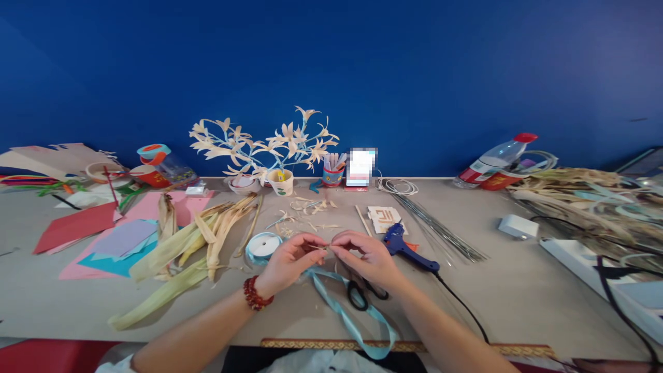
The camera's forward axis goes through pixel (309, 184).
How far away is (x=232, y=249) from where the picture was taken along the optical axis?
377 mm

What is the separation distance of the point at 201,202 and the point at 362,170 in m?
0.51

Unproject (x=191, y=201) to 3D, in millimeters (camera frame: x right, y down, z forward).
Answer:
(-364, 69, 501)

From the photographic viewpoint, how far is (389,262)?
0.24 metres

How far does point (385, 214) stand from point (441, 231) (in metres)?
0.14

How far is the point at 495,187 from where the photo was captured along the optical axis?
50.4cm

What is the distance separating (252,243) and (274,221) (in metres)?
0.09

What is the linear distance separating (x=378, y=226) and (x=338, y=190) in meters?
0.18

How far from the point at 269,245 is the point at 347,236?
19.6cm

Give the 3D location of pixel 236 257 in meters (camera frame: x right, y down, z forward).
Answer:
(-0.162, 0.217, 0.363)

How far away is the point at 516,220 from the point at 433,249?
0.24 meters

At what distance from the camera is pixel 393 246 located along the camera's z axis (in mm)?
352

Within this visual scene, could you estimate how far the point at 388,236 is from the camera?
376 millimetres

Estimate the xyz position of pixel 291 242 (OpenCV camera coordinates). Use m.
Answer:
(-0.029, 0.126, 0.266)

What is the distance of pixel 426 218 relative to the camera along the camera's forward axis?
434mm

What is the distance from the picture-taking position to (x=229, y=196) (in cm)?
51.4

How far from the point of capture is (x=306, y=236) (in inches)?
10.67

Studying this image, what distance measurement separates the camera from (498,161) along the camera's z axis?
43.7 cm
